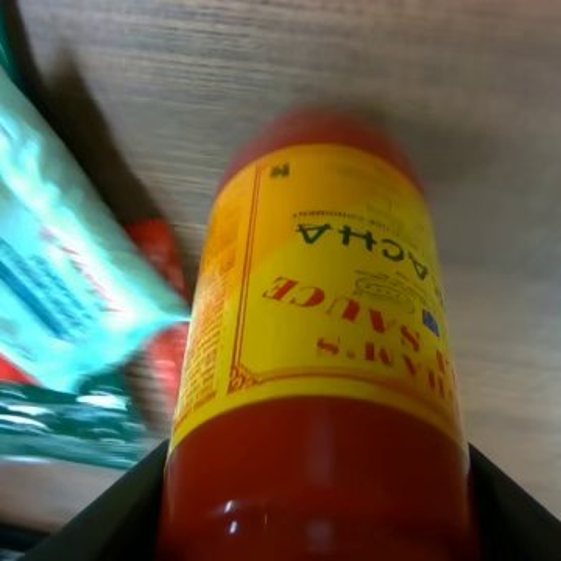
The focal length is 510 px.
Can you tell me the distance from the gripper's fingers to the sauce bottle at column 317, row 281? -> Estimated at 37 millimetres.
